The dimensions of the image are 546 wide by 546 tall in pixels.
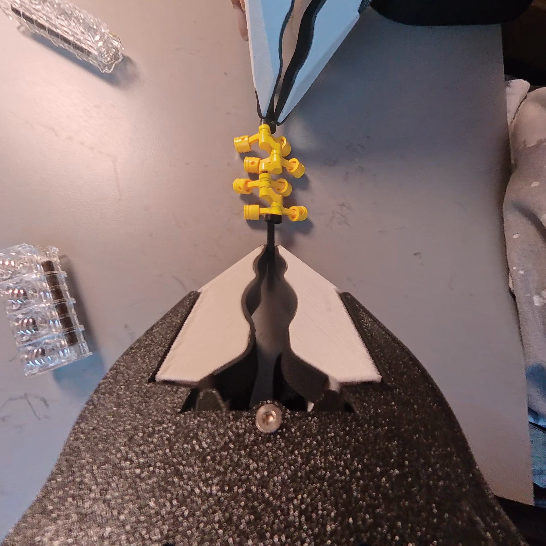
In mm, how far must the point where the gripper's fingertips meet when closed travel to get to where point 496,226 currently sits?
188

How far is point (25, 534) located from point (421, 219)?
22.7cm

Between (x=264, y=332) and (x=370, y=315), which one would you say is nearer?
(x=370, y=315)

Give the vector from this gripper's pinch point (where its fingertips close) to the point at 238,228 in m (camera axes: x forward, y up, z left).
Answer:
(0.002, 0.016, 0.023)

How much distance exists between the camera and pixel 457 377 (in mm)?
163

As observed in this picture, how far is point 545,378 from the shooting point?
17.2 cm

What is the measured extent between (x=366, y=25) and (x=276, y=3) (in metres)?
0.14

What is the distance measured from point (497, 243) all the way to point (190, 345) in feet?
0.79

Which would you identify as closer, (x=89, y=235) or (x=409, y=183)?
(x=89, y=235)

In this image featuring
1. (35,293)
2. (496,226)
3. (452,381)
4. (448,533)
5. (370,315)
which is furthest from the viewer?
(496,226)

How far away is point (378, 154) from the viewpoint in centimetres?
18.0

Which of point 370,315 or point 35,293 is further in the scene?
point 35,293

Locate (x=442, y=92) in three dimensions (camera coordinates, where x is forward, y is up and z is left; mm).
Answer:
(198, 156, -146)

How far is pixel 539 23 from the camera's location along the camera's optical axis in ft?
0.92

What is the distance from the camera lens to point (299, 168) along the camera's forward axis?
0.507 feet

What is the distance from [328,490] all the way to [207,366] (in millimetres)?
40

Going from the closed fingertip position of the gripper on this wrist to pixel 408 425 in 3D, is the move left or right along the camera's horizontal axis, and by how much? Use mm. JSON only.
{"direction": "right", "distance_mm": 32}

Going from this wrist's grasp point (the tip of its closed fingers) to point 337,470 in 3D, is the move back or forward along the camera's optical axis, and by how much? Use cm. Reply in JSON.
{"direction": "back", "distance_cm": 10.8}

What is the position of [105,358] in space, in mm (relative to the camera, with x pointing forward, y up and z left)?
(132, -49, 96)

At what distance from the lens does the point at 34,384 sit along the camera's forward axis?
124mm

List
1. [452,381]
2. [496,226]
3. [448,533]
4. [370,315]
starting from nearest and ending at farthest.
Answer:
1. [448,533]
2. [370,315]
3. [452,381]
4. [496,226]

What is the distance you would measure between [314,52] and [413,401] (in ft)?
0.55

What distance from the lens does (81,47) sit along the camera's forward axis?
5.61 inches

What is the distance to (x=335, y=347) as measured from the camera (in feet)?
0.24

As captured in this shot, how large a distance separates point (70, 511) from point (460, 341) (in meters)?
0.21

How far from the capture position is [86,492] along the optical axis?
0.04 metres

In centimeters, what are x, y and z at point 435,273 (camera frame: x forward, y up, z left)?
(17.3, 0.0, -12.3)
